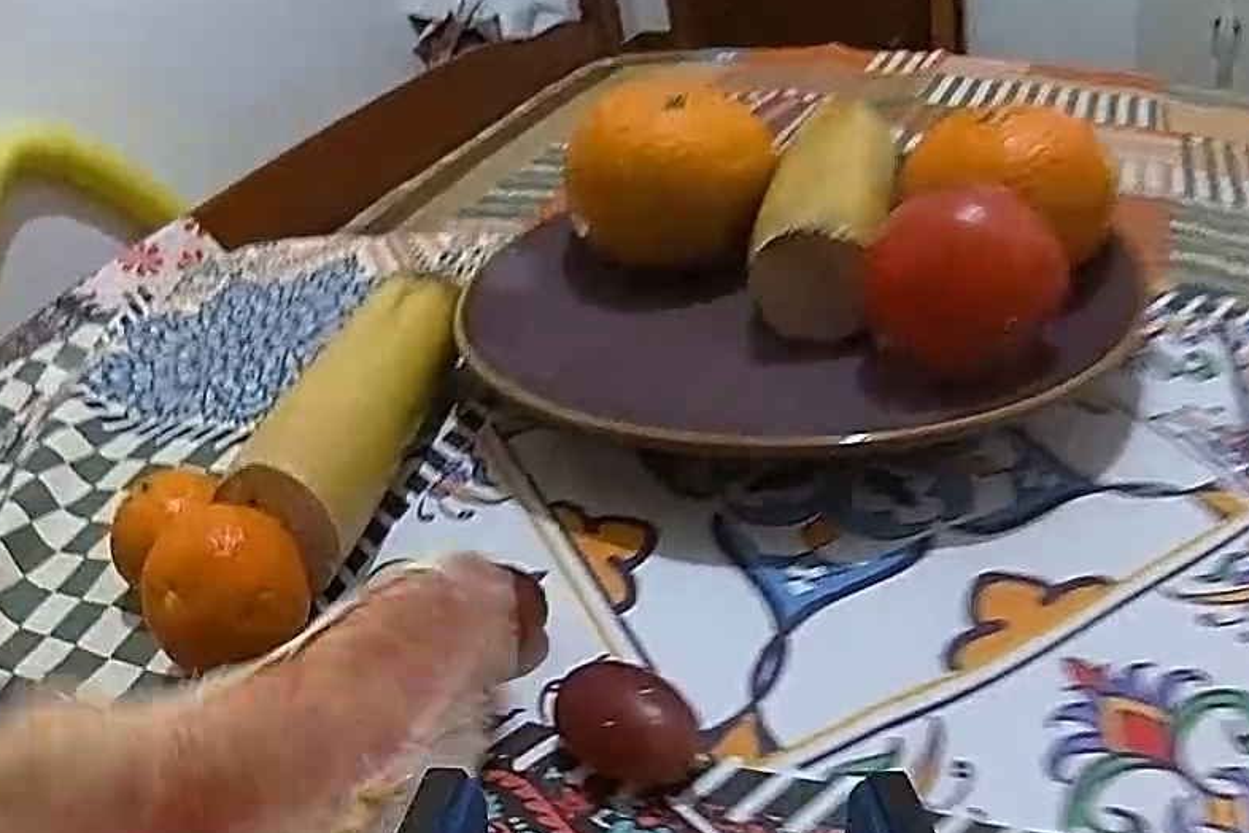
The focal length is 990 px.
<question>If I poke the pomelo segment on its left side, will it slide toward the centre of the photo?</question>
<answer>Yes</answer>
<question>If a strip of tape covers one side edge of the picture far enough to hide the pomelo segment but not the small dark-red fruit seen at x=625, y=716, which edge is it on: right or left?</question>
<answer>Left</answer>
